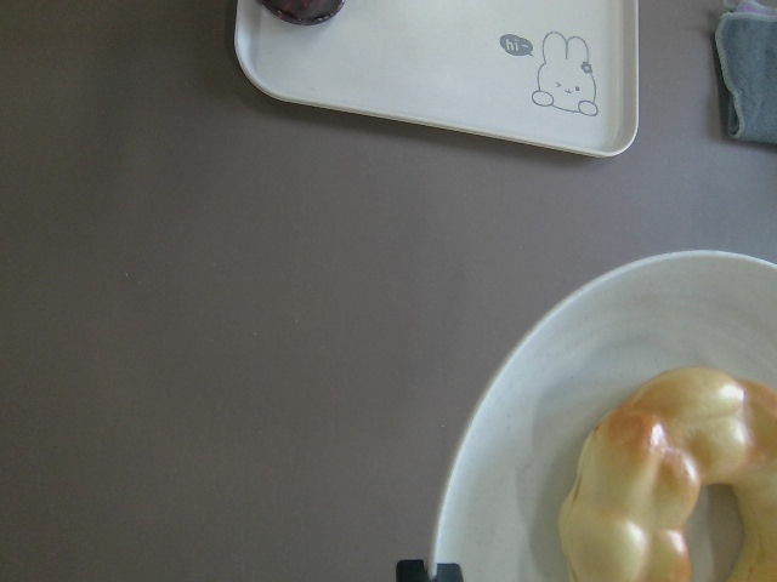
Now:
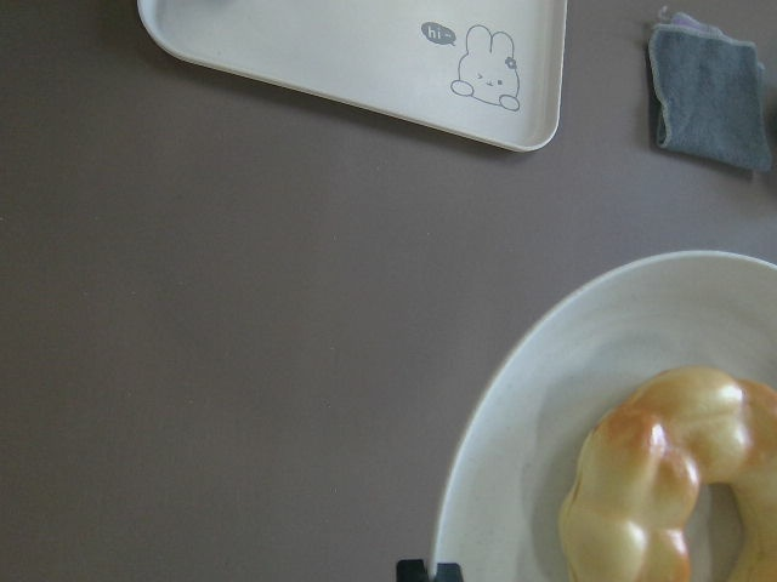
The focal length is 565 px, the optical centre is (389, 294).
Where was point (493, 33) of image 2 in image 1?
[568, 39]
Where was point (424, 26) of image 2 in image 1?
[502, 38]
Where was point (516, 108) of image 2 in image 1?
[595, 113]
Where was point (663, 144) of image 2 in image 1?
[736, 135]
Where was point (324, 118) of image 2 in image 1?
[415, 143]
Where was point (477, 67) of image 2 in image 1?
[555, 75]
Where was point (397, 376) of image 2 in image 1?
hidden
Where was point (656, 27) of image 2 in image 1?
[723, 16]
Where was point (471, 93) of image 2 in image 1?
[551, 103]
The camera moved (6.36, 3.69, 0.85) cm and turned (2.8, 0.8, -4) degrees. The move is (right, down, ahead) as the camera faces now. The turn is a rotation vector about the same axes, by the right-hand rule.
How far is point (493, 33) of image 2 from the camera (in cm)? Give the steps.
Same point in image 1: (568, 39)
Lens distortion: small
Corrected for the turn = (568, 39) rotated by (-2.8, -0.8, 4) degrees = (572, 85)
Parallax in x = 572 - 493 = 79 px
Pixels from centre = 572 - 389 = 183 px
Depth = (focal length * move right - pixels from centre * move ahead) / parallax = (565 * 6.36 - 183 * 0.85) / 79 = (3593.4 - 155.55) / 79 = 3437.85 / 79 = 43.5 cm
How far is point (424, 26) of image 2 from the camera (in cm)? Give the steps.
Same point in image 1: (502, 38)
Lens distortion: small
Corrected for the turn = (502, 38) rotated by (-2.8, -0.8, 4) degrees = (508, 79)
Parallax in x = 508 - 424 = 84 px
Pixels from centre = 508 - 389 = 119 px
Depth = (focal length * move right - pixels from centre * move ahead) / parallax = (565 * 6.36 - 119 * 0.85) / 84 = (3593.4 - 101.15) / 84 = 3492.25 / 84 = 41.6 cm
